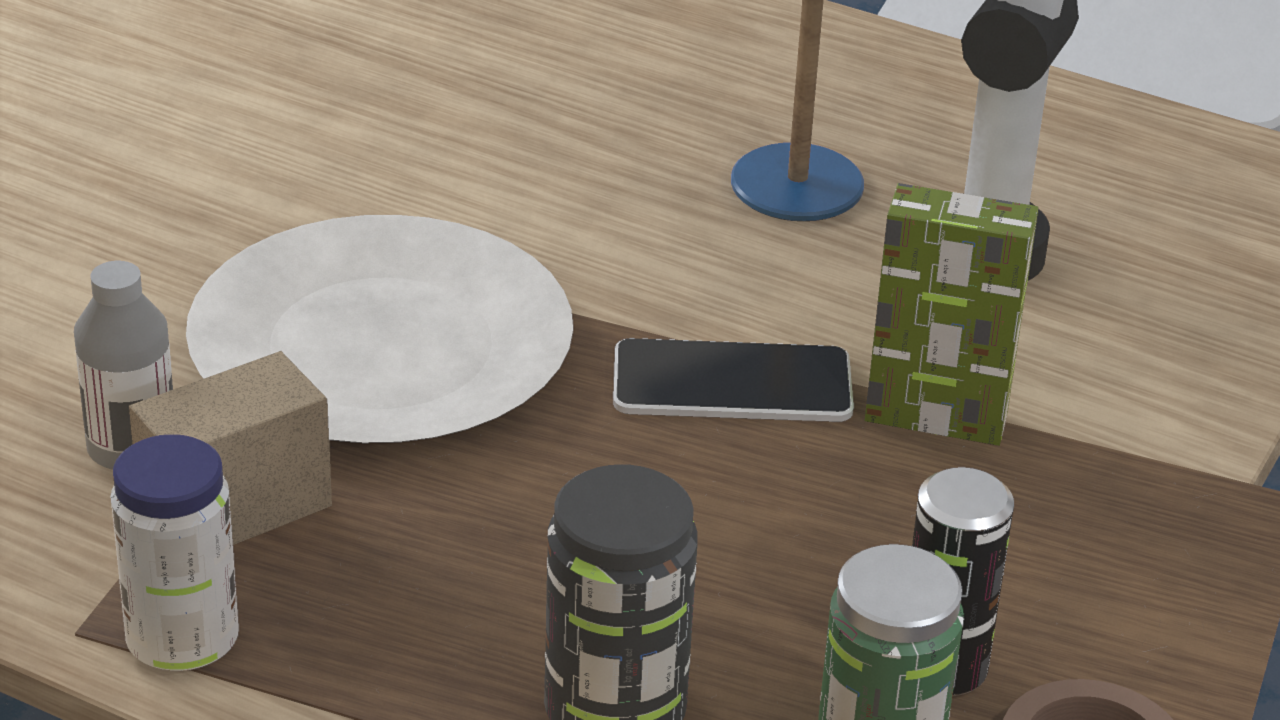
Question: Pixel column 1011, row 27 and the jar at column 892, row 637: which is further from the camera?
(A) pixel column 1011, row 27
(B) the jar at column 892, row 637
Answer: A

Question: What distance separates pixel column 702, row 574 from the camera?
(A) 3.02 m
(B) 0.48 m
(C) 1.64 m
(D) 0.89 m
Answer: C

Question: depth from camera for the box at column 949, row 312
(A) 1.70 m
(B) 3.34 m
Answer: A

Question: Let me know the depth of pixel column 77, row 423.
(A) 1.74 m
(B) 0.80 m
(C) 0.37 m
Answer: A

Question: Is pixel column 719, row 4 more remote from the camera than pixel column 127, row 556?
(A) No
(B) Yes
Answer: B

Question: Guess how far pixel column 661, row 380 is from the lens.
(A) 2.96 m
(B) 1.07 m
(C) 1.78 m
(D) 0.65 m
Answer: C

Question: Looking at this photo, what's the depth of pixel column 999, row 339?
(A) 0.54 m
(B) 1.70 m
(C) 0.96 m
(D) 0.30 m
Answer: B

